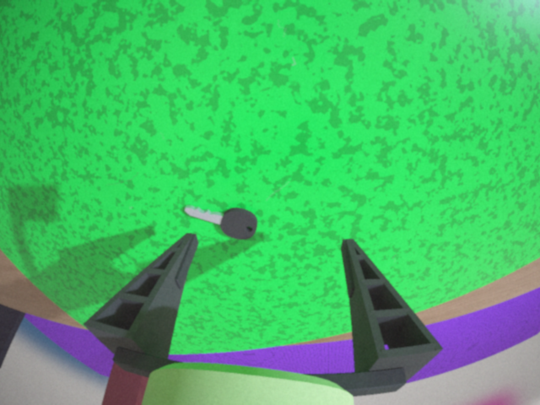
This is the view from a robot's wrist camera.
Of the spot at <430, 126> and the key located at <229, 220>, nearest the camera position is the spot at <430, 126>.
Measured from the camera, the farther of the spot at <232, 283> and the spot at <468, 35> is the spot at <232, 283>.
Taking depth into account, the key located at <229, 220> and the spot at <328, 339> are 17.4cm apart.
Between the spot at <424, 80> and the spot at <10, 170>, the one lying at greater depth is the spot at <10, 170>.
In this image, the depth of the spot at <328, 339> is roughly 23.2cm.
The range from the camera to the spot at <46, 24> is 7.8cm.
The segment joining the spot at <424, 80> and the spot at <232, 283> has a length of 16.8cm.
